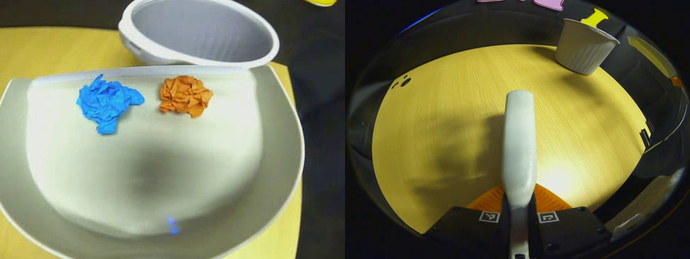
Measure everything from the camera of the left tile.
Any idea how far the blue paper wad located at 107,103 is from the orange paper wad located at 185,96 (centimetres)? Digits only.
5.7
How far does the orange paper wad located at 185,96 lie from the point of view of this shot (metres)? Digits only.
0.170
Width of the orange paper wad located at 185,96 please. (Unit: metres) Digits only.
0.039
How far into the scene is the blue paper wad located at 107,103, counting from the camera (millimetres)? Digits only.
172
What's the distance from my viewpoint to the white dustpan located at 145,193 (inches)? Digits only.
6.4
